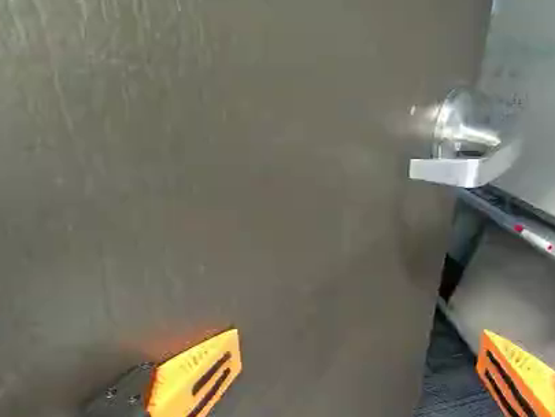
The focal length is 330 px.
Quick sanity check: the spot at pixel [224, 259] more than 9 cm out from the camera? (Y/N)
Y
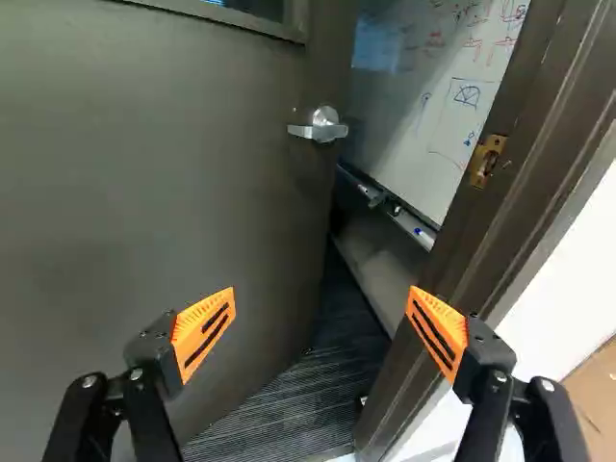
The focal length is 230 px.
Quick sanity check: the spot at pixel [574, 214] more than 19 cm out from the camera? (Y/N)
Y
